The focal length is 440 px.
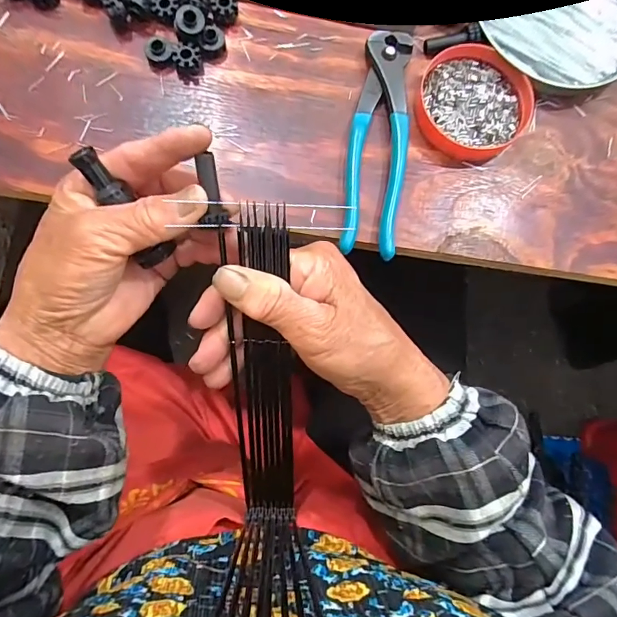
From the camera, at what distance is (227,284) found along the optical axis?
22.6 centimetres

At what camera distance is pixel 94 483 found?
0.774 ft

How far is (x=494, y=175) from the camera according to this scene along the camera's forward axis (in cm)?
31.5

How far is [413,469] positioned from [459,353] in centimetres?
25.3

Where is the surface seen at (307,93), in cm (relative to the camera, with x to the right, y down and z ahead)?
(-0.1, -15.5, 31.5)

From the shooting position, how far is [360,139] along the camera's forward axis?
299mm

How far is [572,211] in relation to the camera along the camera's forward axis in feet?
1.035

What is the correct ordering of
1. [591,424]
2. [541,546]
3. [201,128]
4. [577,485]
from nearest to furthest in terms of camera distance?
[201,128] < [541,546] < [577,485] < [591,424]

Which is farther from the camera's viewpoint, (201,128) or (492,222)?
(492,222)

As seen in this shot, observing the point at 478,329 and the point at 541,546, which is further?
the point at 478,329

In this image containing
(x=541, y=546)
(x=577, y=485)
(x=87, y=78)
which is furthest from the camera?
(x=577, y=485)

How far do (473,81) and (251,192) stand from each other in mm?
184

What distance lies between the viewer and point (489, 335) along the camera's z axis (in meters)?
1.078

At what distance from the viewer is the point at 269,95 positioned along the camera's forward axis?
31.3 cm

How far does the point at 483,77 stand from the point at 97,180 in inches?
10.92

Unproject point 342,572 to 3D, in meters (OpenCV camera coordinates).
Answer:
(0.019, 0.145, 0.241)

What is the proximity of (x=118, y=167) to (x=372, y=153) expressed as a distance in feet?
0.563

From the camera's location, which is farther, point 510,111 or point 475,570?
point 510,111

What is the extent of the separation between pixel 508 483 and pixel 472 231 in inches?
6.51

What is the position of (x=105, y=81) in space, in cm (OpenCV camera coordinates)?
(-13.9, -15.6, 30.1)

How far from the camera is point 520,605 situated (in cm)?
24.4

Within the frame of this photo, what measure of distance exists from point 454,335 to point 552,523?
0.764ft

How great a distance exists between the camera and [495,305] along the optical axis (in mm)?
1071
